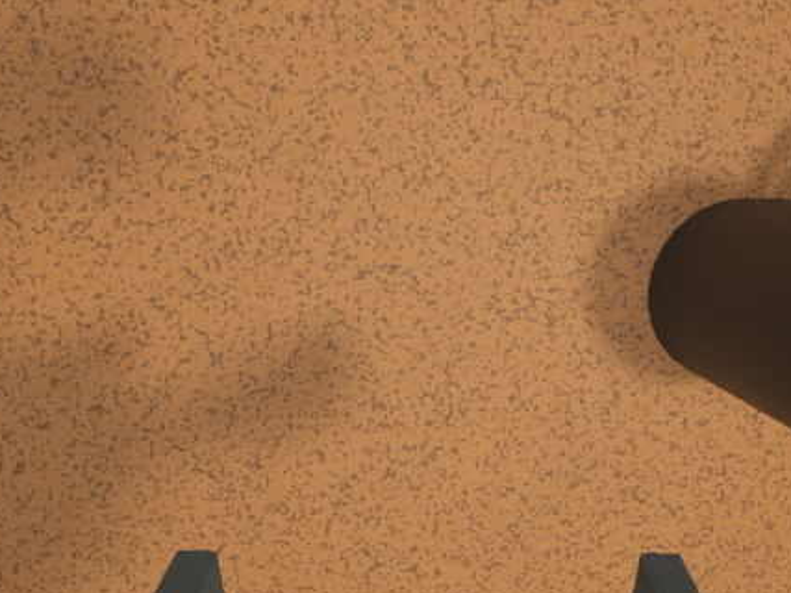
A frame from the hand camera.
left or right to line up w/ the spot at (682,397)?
Right.
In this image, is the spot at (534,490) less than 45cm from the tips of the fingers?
Yep.
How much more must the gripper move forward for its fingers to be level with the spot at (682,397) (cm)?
Approx. 16.7cm.
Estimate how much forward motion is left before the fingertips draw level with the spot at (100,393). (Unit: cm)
Approx. 14.8cm.
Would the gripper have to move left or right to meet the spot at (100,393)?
Left.
